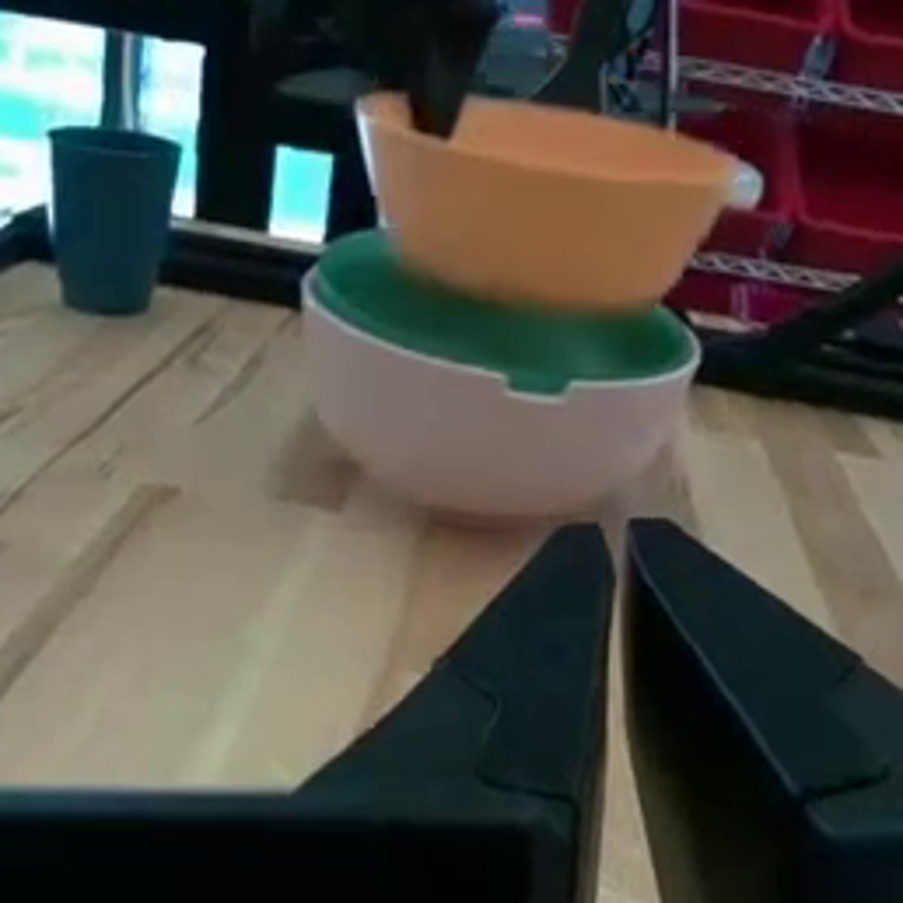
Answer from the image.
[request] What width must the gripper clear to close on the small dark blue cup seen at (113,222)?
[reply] I'd say 7 cm.
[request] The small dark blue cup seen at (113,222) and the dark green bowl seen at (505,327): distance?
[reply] roughly 32 cm
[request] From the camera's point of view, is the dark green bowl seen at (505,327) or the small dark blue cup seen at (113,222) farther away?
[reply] It's the small dark blue cup.
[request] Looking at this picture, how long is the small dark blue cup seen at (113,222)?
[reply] I'd guess 11 cm.
